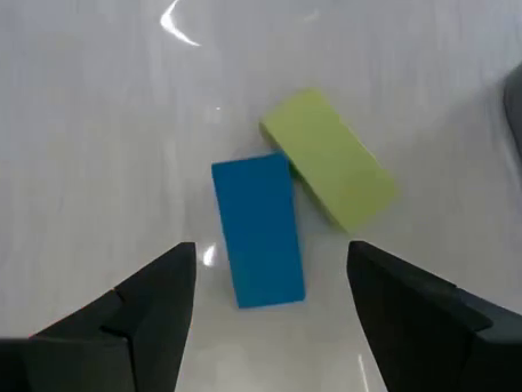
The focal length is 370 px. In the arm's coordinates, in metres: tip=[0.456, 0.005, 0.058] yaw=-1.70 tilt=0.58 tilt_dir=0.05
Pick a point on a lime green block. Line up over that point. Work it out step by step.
Lime green block: pixel (328, 158)
Going straight down, the gripper lands at: (284, 268)
Offset right in the picture ~ 0.018 m
Offset up in the picture ~ 0.045 m
Picture right, in the arm's axes = (cos(yaw), sin(yaw)) = (cos(-1.70), sin(-1.70)) = (-0.129, -0.992)
Picture up, in the arm's axes = (-sin(yaw), cos(yaw)) = (0.992, -0.129)
Move = offset right * picture right + offset up * picture up = 0.018 * (-0.129, -0.992) + 0.045 * (0.992, -0.129) = (0.042, -0.024) m
Goal = tip + move = (0.456, 0.005) + (0.042, -0.024) = (0.498, -0.019) m
Length of the move = sqrt(0.042**2 + (-0.024)**2) = 0.048 m
Lined up before moving (within 0.02 m)? 0.048 >= 0.02, so no
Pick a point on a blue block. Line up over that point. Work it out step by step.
Blue block: pixel (258, 246)
Going straight down, the gripper lands at: (284, 268)
Offset right in the picture ~ -0.010 m
Offset up in the picture ~ 0.009 m
Picture right, in the arm's axes = (cos(yaw), sin(yaw)) = (cos(-1.70), sin(-1.70)) = (-0.129, -0.992)
Picture up, in the arm's axes = (-sin(yaw), cos(yaw)) = (0.992, -0.129)
Move = offset right * picture right + offset up * picture up = -0.010 * (-0.129, -0.992) + 0.009 * (0.992, -0.129) = (0.010, 0.009) m
Goal = tip + move = (0.456, 0.005) + (0.010, 0.009) = (0.466, 0.014) m
Length of the move = sqrt(0.010**2 + 0.009**2) = 0.013 m
Lined up before moving (within 0.02 m)? 0.013 < 0.02, so yes
